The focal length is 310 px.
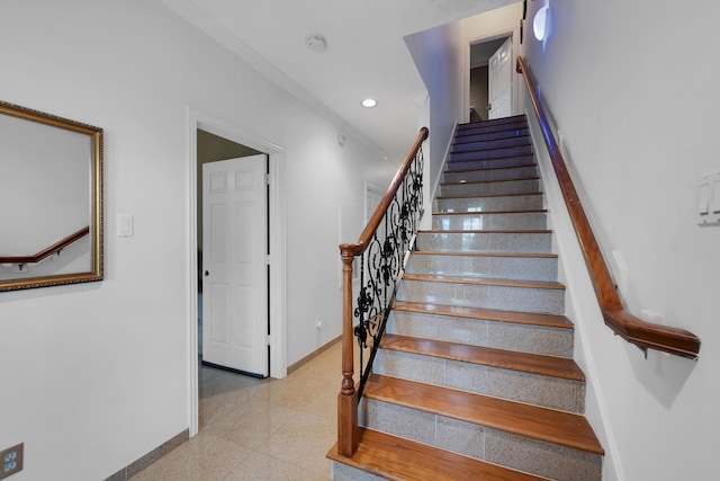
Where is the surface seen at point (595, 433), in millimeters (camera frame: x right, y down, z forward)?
(1020, 833, 1339)

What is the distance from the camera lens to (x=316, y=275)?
10.5 ft

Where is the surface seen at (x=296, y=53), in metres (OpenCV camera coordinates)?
(-0.47, -1.39, 2.30)

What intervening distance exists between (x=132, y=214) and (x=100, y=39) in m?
0.84

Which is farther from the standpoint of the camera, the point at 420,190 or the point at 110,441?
the point at 420,190

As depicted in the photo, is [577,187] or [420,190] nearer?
[577,187]

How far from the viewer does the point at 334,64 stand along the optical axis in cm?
245

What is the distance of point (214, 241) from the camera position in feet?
9.81

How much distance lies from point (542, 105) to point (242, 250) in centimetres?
296

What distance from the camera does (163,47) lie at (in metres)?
1.76

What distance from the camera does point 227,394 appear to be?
2475mm

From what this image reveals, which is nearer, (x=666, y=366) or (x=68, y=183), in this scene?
(x=666, y=366)

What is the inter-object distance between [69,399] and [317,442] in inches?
50.3

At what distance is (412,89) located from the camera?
2.86 m

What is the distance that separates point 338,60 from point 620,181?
204 cm

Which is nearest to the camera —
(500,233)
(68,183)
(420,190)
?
(68,183)

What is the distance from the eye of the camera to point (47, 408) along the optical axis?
1.33 m

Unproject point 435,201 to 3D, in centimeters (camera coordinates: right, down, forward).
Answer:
(82, -43, 334)

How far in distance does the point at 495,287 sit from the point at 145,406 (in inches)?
85.8

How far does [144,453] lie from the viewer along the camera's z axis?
1.68m

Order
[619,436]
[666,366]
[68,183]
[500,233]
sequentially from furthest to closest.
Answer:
[500,233] > [68,183] > [619,436] > [666,366]

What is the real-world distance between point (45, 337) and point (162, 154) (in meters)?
1.02

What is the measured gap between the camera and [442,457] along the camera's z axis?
4.79 ft
